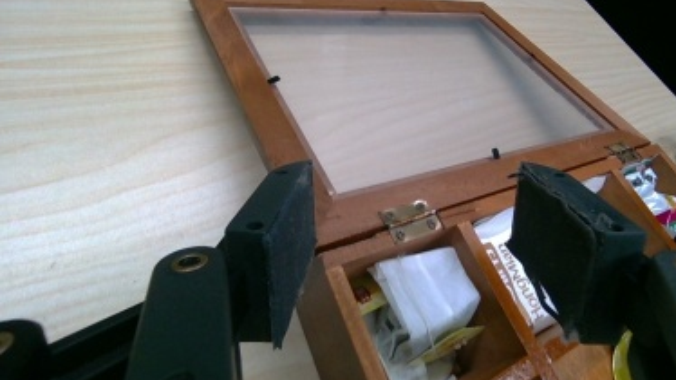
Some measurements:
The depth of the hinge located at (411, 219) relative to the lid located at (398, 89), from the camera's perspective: closer.
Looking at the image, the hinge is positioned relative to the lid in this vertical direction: down.
